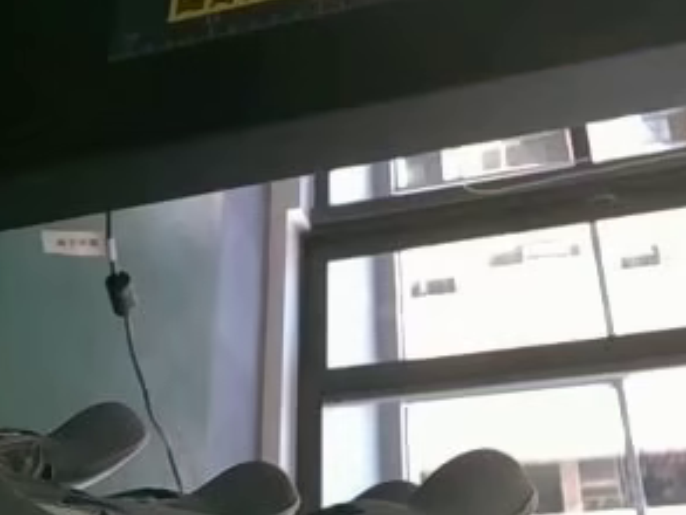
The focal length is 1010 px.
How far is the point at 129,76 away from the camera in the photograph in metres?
0.370

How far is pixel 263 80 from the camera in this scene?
35.1cm

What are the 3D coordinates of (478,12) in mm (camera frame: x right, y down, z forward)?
(45, -82, 339)

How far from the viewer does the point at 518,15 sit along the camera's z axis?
1.097 ft

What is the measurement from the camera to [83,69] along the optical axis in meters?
0.380

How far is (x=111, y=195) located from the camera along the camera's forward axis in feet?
1.220

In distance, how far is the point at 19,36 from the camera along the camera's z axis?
400 millimetres

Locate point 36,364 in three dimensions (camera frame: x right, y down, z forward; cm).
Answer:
(-13.9, 4.8, 44.5)

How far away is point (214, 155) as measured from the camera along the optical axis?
0.352 m

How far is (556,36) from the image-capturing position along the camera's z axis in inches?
12.87

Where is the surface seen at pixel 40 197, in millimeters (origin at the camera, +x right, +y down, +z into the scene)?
(-115, -23, 375)

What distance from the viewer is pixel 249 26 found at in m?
0.365
